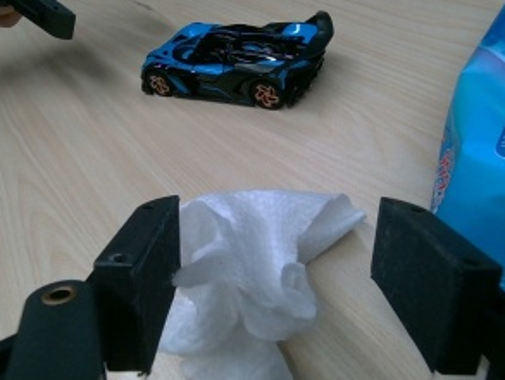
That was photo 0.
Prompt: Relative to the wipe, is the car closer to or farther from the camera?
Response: farther

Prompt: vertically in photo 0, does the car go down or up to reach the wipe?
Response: down

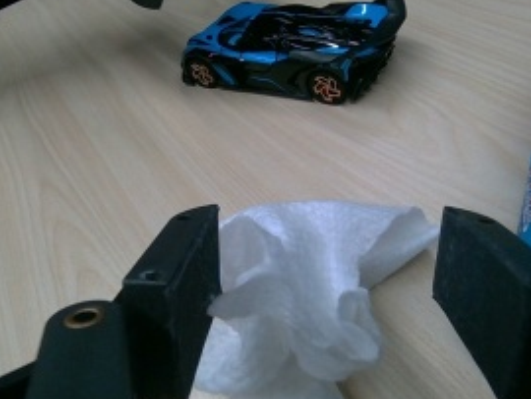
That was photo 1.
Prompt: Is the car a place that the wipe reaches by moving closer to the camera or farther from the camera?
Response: farther

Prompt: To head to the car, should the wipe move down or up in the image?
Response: up

